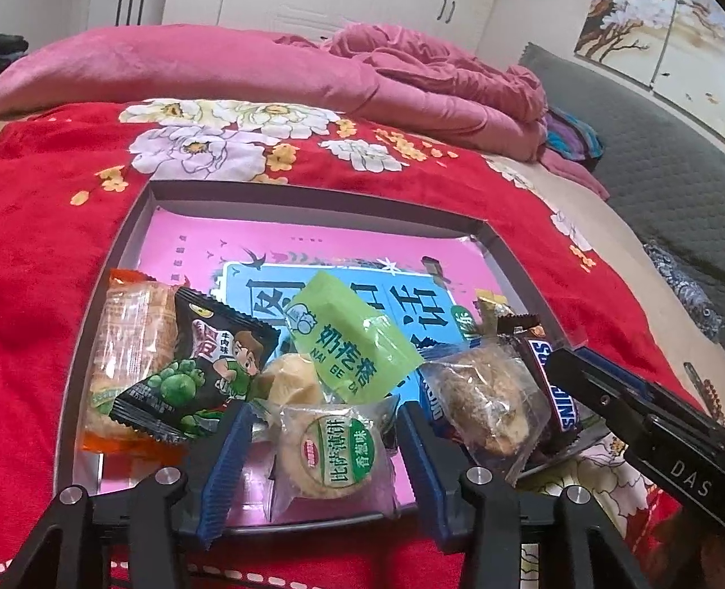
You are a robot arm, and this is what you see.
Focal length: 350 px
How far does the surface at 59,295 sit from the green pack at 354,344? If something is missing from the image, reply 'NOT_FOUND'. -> roughly 6.9 inches
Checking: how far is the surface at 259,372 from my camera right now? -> 5.4 inches.
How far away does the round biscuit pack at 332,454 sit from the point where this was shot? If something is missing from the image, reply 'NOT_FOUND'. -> It's roughly 4.2 inches from the lens.
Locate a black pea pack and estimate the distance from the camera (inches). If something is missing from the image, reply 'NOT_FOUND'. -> 200,372, 4.4 inches
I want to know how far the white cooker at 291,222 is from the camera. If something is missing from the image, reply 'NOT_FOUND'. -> NOT_FOUND
